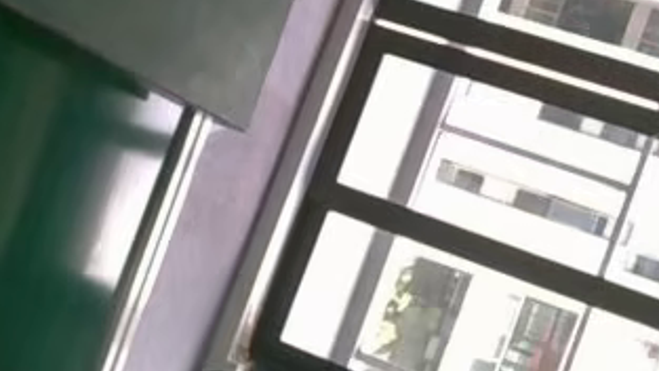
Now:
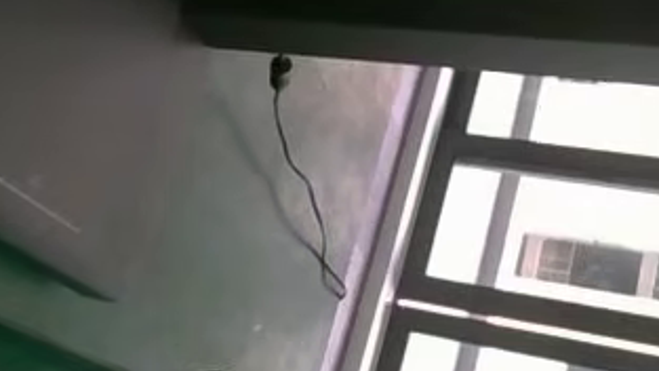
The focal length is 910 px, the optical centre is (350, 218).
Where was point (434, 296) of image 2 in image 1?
[414, 19]
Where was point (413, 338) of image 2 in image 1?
[387, 60]
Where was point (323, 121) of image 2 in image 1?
out of view
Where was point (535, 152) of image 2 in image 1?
out of view
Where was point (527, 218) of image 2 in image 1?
out of view
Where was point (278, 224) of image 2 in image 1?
out of view
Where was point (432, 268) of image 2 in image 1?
out of view
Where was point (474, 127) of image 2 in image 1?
out of view
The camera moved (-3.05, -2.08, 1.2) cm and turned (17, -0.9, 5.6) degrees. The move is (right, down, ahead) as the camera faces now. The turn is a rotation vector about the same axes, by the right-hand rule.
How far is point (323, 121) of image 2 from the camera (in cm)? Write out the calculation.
Match in image 1: out of view, so can't triangulate
Depth ≈ 71.8 cm
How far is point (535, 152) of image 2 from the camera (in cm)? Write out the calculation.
Match in image 1: out of view, so can't triangulate
Depth ≈ 308.7 cm
